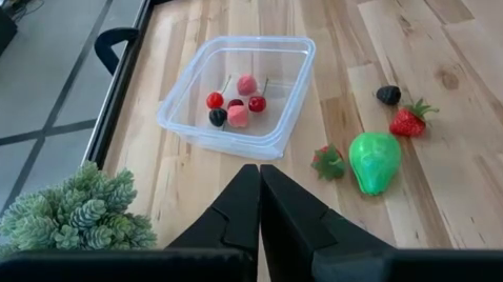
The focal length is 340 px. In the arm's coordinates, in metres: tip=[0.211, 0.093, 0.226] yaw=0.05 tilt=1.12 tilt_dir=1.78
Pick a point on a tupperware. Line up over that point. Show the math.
Tupperware: pixel (236, 98)
Where the gripper would land: below the image
Offset right in the image ≈ -0.087 m
Offset up in the image ≈ 0.310 m
Image right, in the arm's axes = (cos(yaw), sin(yaw)) = (cos(0.05), sin(0.05)) = (0.999, 0.050)
Image up, in the arm's axes = (-sin(yaw), cos(yaw)) = (-0.050, 0.999)
Move = offset right · image right + offset up · image up = -0.087 · (0.999, 0.050) + 0.310 · (-0.050, 0.999) = (-0.102, 0.305) m
New position = tip + move = (0.211, 0.093) + (-0.102, 0.305) = (0.109, 0.398) m
Length of the move = √((-0.102)² + 0.305²) = 0.322 m
Lined up already (within 0.02 m)? 0.322 ≥ 0.02, so no
